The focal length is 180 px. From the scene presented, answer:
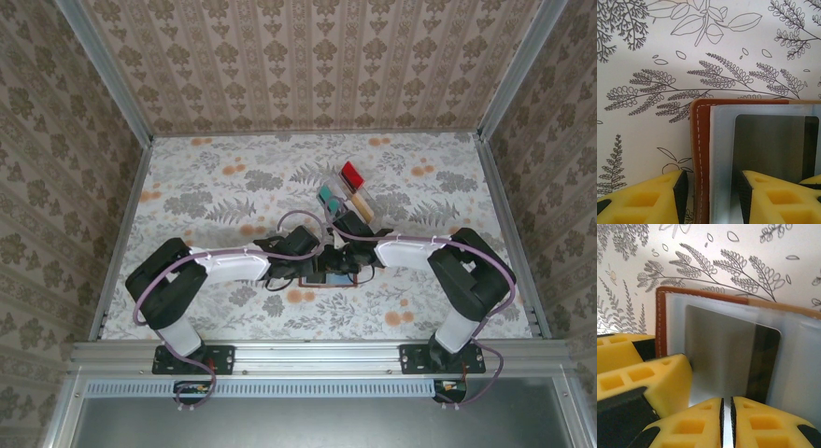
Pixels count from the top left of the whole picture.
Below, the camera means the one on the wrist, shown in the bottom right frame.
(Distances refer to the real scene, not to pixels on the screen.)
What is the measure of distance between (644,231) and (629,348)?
7.5 cm

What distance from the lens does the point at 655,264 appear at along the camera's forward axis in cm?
12.1

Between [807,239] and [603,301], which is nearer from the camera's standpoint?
[807,239]

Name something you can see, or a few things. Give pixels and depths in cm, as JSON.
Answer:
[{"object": "card holder", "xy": [660, 317], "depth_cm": 11.3}]

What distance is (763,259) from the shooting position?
0.07m

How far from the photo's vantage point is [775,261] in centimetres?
7.2

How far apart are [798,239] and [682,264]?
64 millimetres

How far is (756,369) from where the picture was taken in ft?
0.27

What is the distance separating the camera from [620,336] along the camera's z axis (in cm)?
12.5

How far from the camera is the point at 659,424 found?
0.220 feet

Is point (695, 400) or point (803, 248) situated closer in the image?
point (803, 248)

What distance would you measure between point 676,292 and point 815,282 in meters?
0.07

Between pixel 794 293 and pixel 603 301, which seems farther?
pixel 603 301

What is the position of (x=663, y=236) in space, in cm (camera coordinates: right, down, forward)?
(-2.7, -5.9, 10.9)

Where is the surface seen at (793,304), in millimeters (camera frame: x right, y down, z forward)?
(34, -13, 71)

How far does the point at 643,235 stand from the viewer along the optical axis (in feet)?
0.40

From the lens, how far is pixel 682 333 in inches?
4.28

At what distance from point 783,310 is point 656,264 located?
0.09 metres
